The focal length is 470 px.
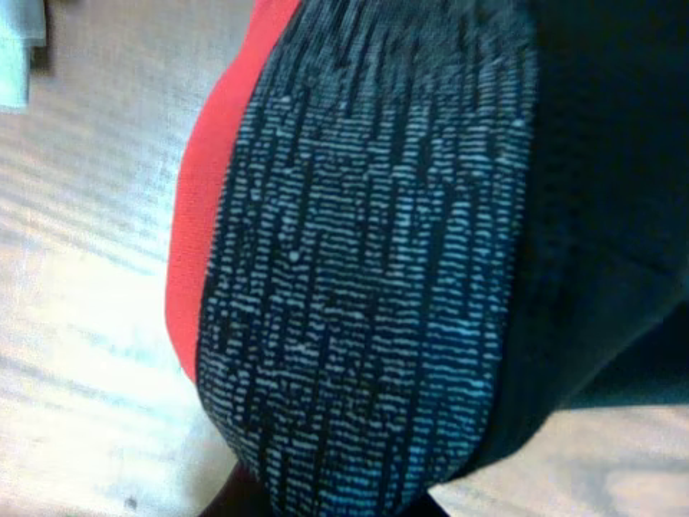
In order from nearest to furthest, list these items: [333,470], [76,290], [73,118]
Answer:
[333,470], [73,118], [76,290]

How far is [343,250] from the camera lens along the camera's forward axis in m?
0.06

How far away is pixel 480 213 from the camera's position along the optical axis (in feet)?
0.21

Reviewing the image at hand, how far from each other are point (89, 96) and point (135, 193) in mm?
35

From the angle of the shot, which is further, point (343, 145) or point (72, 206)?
point (72, 206)

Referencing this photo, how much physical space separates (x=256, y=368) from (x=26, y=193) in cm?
15.0

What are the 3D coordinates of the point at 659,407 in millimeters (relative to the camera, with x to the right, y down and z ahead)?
(137, 65, 208)

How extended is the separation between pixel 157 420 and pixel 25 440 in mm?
72

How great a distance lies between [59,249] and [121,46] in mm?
81

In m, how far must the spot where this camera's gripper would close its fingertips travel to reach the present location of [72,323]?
0.14

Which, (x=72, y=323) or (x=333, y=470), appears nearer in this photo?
(x=333, y=470)

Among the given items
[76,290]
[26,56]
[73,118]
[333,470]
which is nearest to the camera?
[333,470]

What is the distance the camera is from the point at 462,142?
66 millimetres

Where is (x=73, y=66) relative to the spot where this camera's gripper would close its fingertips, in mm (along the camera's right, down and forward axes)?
(-81, -95, 50)

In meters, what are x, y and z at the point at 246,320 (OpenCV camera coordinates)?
(-0.014, 0.009, 0.064)

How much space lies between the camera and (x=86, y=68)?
0.14m

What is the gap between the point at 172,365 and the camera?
0.20m

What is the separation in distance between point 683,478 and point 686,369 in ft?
0.25

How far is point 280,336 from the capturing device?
2.48 inches

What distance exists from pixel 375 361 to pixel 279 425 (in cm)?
1.6

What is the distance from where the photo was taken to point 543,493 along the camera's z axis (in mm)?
234

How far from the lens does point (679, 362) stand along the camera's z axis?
0.626 ft

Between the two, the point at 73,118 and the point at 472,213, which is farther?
the point at 73,118

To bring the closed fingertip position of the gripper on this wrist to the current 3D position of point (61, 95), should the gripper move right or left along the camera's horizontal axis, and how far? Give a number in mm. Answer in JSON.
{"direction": "left", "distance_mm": 88}

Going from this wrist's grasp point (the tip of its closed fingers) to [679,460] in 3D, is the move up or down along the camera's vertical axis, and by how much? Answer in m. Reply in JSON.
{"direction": "down", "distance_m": 0.060}

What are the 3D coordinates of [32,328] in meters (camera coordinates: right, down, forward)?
(-0.133, 0.030, 0.191)

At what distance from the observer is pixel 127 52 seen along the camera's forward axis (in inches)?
5.62
